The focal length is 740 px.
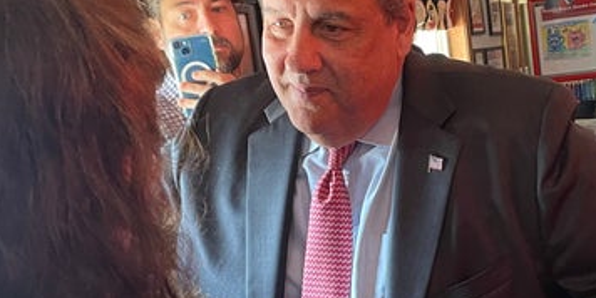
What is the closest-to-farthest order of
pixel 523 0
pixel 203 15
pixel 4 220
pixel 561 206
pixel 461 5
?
pixel 4 220 < pixel 561 206 < pixel 203 15 < pixel 461 5 < pixel 523 0

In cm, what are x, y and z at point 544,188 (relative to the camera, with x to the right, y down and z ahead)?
(37, 6, 109)

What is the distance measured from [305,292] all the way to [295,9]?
0.46 m

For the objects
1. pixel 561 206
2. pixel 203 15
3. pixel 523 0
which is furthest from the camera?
pixel 523 0

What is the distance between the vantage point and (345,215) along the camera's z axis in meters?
1.22

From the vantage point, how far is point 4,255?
58cm

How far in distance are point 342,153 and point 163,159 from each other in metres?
0.57

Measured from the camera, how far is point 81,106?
1.96 ft

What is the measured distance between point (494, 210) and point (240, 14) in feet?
6.67

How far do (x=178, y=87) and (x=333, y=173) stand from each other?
56 centimetres

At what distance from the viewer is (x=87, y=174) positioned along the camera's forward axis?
61 cm

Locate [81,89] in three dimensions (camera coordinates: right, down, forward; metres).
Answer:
(-0.17, -0.05, 0.60)

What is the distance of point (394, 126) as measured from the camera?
49.0 inches

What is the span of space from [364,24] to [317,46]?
8 cm

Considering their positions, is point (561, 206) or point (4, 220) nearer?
point (4, 220)

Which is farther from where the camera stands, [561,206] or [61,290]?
[561,206]

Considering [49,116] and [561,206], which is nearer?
[49,116]

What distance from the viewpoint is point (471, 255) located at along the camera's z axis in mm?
1133

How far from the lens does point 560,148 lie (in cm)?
110

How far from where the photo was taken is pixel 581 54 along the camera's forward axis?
5.30m

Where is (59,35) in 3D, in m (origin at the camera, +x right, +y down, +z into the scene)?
(-0.19, -0.09, 0.60)

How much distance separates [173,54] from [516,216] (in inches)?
34.7

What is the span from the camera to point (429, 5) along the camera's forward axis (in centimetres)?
492
